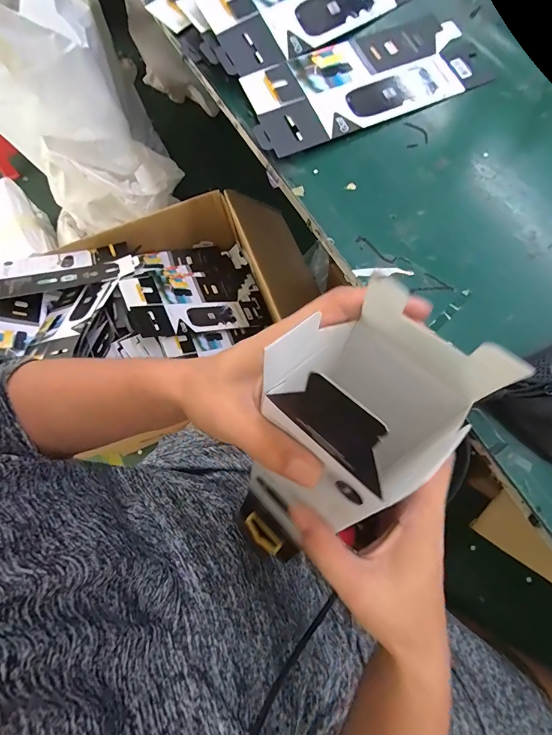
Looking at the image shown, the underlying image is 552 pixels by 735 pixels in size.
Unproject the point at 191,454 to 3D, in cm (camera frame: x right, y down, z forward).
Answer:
(-11.6, 12.0, 49.1)

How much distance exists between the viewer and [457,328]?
1.274 feet

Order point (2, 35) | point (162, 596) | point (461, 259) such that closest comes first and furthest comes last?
1. point (162, 596)
2. point (461, 259)
3. point (2, 35)

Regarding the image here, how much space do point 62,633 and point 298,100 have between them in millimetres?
596

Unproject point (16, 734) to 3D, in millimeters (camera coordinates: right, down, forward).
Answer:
(-114, 162, 158)

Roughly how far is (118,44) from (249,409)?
87.59 inches

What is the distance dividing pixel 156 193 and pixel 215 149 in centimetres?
82.2

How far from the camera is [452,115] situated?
476 mm

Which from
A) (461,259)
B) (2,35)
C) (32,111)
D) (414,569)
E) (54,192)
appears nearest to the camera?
(414,569)

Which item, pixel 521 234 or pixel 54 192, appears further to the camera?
pixel 54 192

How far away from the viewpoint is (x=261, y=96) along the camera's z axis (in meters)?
0.48

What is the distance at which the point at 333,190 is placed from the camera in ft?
1.49

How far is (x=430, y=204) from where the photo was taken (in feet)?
1.43

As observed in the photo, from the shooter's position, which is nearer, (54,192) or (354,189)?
(354,189)

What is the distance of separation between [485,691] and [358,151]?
0.69 m

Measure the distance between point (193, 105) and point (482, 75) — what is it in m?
1.45

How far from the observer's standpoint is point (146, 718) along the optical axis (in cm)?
22.4

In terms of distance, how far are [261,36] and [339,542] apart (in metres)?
0.64

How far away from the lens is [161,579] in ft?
0.85

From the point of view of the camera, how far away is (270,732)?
30.6 cm

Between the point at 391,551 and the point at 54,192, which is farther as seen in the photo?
the point at 54,192

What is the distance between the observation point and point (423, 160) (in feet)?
1.50

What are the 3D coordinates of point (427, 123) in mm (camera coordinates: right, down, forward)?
(201, -323, 474)
